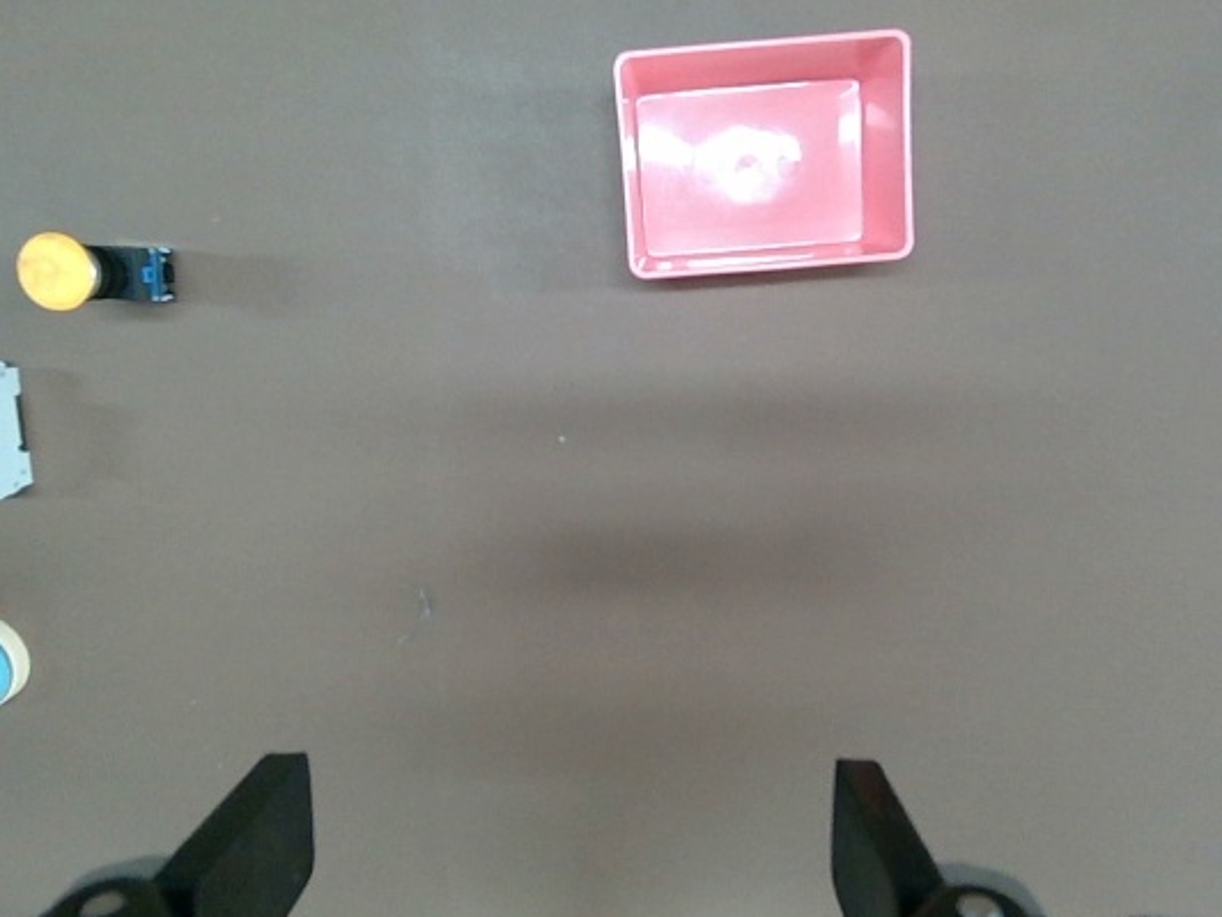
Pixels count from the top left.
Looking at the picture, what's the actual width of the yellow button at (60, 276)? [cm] 4.0 centimeters
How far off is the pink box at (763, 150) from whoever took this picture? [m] 0.499 meters
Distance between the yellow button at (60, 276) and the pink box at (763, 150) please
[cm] 37.5 centimeters
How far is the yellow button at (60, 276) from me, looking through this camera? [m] 0.443 meters
